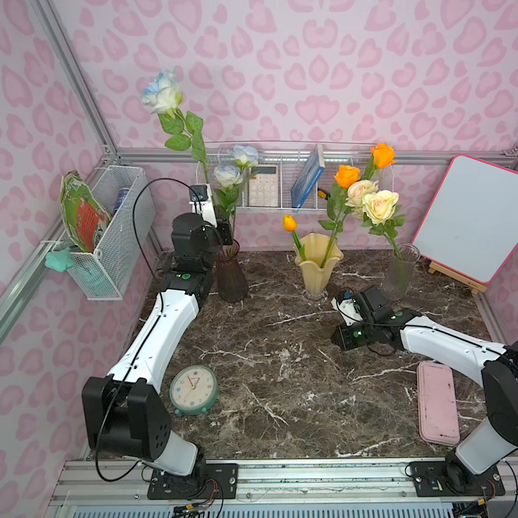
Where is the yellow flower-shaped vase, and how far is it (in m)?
(315, 275), 0.940 m
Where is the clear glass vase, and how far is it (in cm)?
(405, 255), 100.4 cm
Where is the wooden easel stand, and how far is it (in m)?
(475, 287), 1.080 m
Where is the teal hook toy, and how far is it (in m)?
(60, 260), 0.637 m
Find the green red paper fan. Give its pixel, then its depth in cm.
(84, 217), 76.9 cm
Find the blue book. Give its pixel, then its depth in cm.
(306, 182), 91.3 cm
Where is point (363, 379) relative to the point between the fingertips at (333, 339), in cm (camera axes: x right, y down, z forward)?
8.7, 11.6, 1.5
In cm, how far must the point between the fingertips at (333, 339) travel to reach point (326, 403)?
17.0
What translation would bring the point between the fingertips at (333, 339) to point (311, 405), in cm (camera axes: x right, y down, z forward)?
-6.0, 17.1, -2.9
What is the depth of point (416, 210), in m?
1.147
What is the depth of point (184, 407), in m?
0.836
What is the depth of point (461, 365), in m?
0.529
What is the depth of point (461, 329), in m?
1.009
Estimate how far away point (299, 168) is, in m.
0.978
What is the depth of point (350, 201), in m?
0.770
